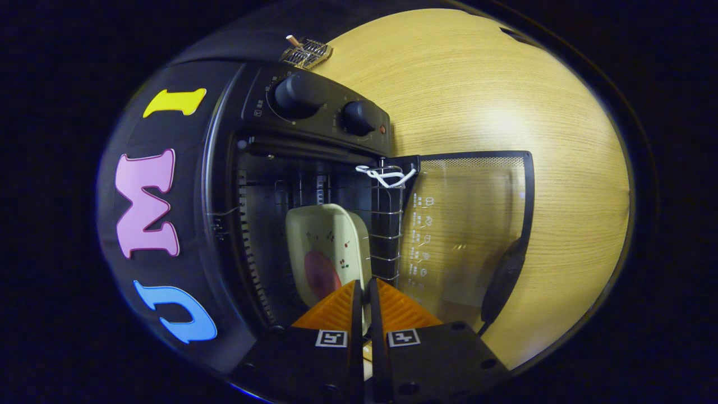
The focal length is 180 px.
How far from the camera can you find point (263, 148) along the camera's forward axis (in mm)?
90

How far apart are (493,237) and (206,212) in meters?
0.23

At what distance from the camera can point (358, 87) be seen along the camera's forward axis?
0.788ft

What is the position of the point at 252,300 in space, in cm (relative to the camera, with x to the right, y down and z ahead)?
(-7.1, 6.7, 8.7)

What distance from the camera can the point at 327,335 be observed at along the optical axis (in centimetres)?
6.3

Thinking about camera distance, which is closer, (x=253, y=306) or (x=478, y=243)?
(x=253, y=306)

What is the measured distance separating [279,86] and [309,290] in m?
0.24

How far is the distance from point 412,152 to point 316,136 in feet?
0.43

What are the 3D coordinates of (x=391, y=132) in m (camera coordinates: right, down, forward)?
(0.036, -0.114, 0.218)

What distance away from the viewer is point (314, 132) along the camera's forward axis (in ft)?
0.36

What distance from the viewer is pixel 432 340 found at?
0.178ft

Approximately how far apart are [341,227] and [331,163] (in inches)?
2.63

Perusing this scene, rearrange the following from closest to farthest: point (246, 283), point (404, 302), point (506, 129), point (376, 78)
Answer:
point (246, 283)
point (404, 302)
point (506, 129)
point (376, 78)

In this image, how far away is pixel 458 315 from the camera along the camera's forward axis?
0.577ft

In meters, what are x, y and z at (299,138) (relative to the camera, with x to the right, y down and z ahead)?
(-0.041, -0.052, 0.105)

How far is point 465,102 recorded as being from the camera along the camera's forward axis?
15.5 centimetres

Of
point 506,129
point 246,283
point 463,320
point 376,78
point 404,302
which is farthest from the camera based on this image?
point 376,78

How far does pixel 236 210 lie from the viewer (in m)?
0.08

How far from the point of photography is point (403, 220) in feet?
0.71

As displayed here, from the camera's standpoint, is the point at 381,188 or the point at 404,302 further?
the point at 381,188

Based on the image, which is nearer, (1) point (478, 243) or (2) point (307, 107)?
(2) point (307, 107)

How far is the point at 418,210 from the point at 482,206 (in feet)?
0.24
